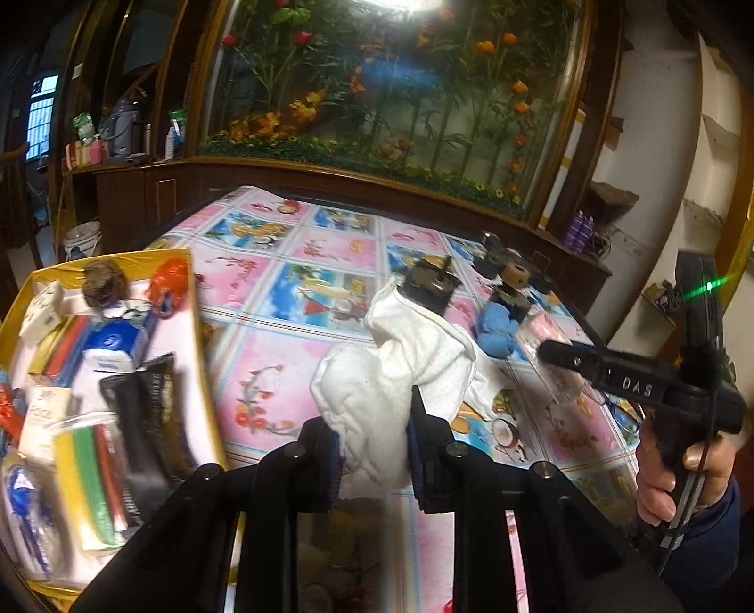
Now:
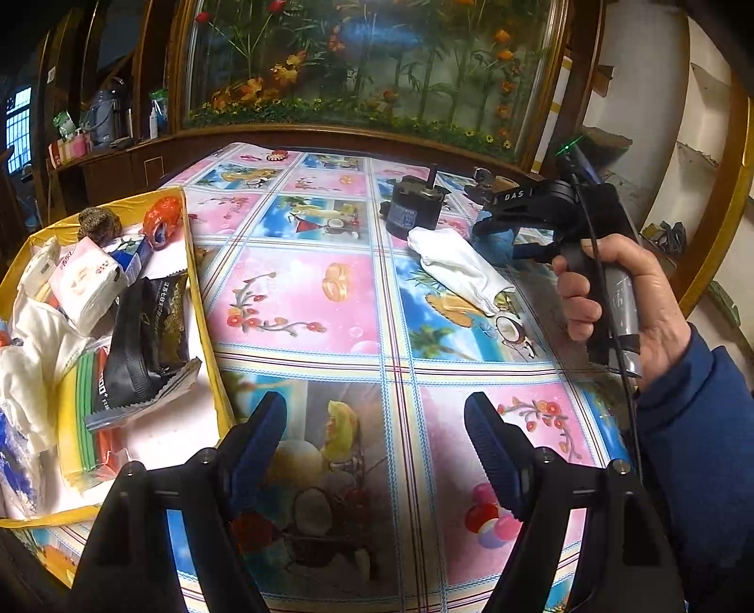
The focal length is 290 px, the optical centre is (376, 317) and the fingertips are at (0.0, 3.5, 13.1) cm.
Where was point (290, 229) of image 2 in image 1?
[297, 310]
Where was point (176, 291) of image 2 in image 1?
[166, 381]
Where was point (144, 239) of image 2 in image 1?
[150, 310]
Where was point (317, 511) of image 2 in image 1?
[319, 602]
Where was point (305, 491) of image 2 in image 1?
[309, 585]
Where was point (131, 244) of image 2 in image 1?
[137, 314]
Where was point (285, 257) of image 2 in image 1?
[292, 347]
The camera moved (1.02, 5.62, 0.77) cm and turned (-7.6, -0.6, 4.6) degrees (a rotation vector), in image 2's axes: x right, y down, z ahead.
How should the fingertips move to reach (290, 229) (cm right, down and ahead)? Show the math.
In image 1: (297, 310)
Lens distortion: too large to triangulate
Estimated depth: about 30.5 cm
Right of the camera: about -9.6 cm
Down from the camera: about -9.9 cm
From the fingertips = (right, down, depth) - fingertips = (-9.6, -9.9, 30.5) - (0.0, 3.5, 13.1) = (-9.6, -13.4, 17.4) cm
Would closing now pinch that exact spot? no
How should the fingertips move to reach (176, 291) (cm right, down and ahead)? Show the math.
In image 1: (166, 381)
Lens distortion: too large to triangulate
Estimated depth: about 16.9 cm
Right of the camera: about -14.1 cm
Down from the camera: about -1.9 cm
From the fingertips = (right, down, depth) - fingertips = (-14.1, -1.9, 16.9) - (0.0, 3.5, 13.1) = (-14.1, -5.4, 3.8) cm
Would closing now pinch that exact spot? no
